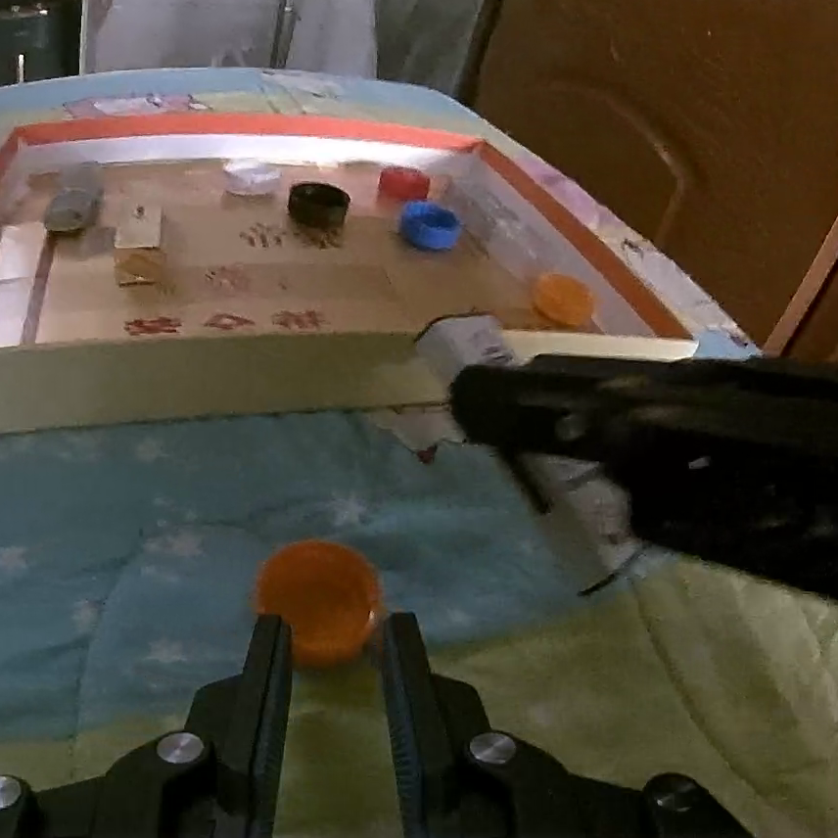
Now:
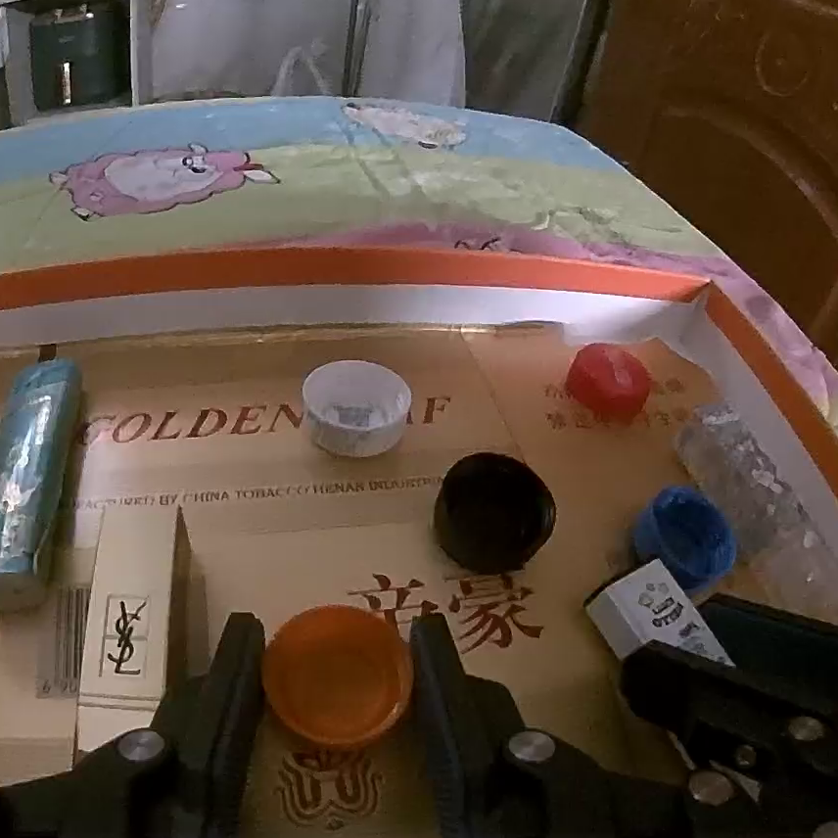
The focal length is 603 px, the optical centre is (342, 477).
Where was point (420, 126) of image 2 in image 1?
[316, 85]
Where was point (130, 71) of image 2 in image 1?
[79, 64]
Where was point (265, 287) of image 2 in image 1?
[205, 135]
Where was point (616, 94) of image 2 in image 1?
[502, 78]
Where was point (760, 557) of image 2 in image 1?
[492, 245]
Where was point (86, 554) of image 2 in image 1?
[109, 223]
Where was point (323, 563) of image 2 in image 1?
[230, 225]
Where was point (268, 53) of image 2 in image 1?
[201, 50]
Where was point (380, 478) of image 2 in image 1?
[262, 204]
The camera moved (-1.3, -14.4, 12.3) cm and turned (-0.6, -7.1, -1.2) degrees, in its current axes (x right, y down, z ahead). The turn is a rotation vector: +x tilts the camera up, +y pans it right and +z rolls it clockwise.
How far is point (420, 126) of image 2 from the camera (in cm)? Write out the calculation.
Match in image 1: (316, 85)
Lens distortion: too large to triangulate
Depth by eye ≈ 39.2 cm
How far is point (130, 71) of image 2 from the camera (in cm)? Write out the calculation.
Match in image 1: (79, 64)
Lens distortion: too large to triangulate
Depth by eye ≈ 121.3 cm
